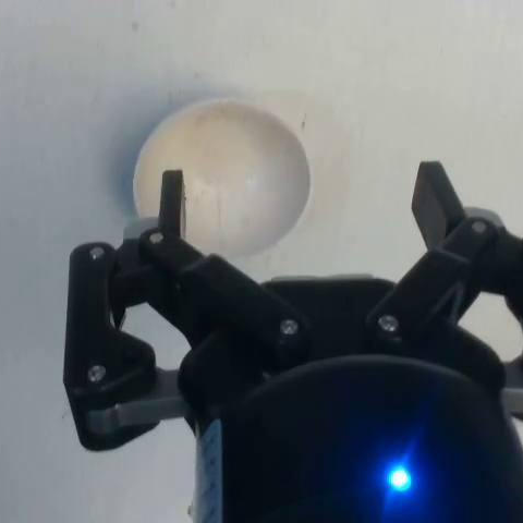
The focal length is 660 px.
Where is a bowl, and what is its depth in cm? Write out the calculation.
Position in the image: (227, 175)
Endpoints: (150, 134), (299, 217)
Span in the image = √((299 − 150)² + (217 − 134)²) = 171 px
True span ≈ 11.7 cm
Distance = focal length × true span ÷ span in the image = 660 × 11.7 ÷ 171 = 45.2 cm
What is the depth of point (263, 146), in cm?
47.4
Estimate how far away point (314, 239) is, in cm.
52.7
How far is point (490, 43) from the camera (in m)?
0.442
